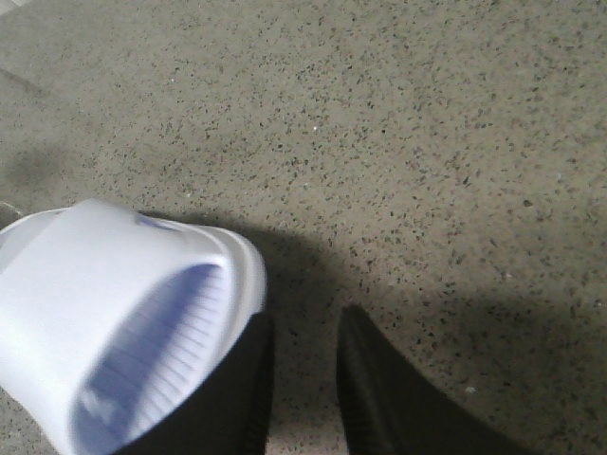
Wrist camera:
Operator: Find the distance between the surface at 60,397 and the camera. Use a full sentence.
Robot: The range from the camera to the surface at 60,397 is 16.2 centimetres.
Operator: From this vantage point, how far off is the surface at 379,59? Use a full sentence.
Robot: The surface at 379,59 lies at roughly 26.8 centimetres from the camera.
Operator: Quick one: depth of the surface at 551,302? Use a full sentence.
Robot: The surface at 551,302 appears at a camera distance of 17.9 centimetres.
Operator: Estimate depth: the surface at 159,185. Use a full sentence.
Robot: The distance from the camera to the surface at 159,185 comes out to 32.3 centimetres.
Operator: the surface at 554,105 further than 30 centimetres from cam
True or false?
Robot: False.
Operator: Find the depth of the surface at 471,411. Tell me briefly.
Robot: The depth at the surface at 471,411 is 7.0 centimetres.
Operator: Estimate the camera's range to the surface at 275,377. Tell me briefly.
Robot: The depth of the surface at 275,377 is 22.4 centimetres.
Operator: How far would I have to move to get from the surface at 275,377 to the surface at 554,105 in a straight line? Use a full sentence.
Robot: The straight-line distance between the surface at 275,377 and the surface at 554,105 is 17.9 centimetres.
